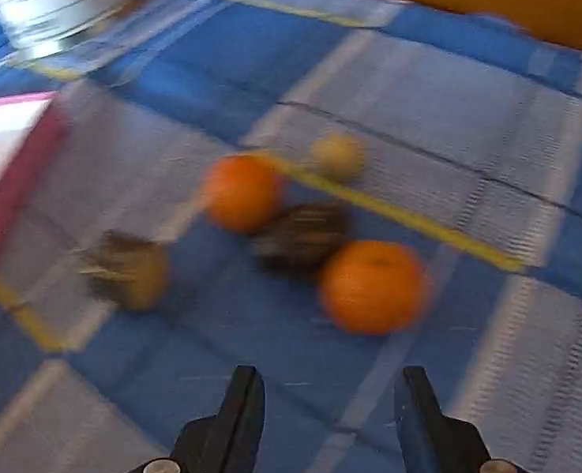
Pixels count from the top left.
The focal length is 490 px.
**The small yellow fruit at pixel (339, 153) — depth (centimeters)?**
25.4 cm

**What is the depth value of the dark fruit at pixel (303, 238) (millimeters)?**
207 mm

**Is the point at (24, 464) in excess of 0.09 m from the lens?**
yes

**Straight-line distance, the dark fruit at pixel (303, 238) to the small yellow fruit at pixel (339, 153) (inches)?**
2.7 in

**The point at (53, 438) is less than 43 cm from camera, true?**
yes

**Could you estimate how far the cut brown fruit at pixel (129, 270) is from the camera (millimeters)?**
207 mm

